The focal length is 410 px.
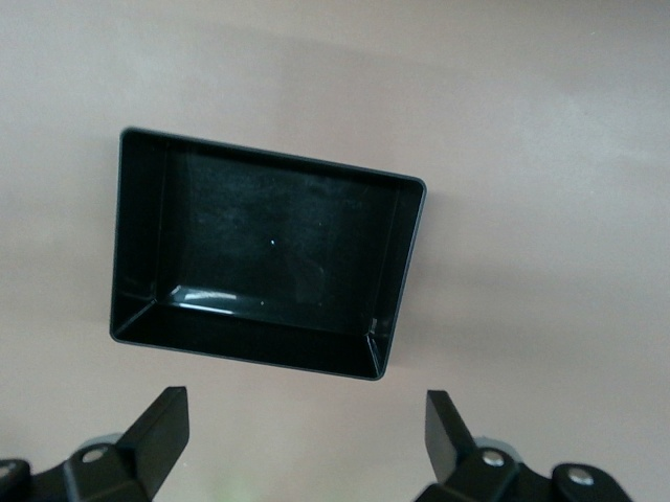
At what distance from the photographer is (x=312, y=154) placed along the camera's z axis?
20.18 inches

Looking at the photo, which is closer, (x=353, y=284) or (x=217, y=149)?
(x=217, y=149)

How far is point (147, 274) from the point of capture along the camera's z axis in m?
0.510

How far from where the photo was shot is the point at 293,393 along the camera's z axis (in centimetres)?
59.0

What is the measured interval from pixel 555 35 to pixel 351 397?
54.5 centimetres

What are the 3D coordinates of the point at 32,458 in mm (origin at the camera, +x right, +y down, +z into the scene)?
(-458, 310, 604)

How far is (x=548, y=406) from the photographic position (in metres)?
0.600

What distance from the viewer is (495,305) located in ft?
1.848

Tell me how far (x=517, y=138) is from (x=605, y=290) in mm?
250

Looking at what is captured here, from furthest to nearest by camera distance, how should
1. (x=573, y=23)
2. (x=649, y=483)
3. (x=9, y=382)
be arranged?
(x=649, y=483), (x=9, y=382), (x=573, y=23)

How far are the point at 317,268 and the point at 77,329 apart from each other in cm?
34.7

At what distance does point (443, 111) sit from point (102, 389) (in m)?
0.608

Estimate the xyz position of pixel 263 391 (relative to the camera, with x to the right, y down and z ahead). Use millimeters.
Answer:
(-108, 202, 588)

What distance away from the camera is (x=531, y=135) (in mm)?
511

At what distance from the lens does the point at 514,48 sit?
1.598 feet

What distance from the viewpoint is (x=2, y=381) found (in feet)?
1.885

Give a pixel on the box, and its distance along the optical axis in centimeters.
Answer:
(270, 256), 54.1 centimeters

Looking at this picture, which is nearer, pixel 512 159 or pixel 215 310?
pixel 512 159
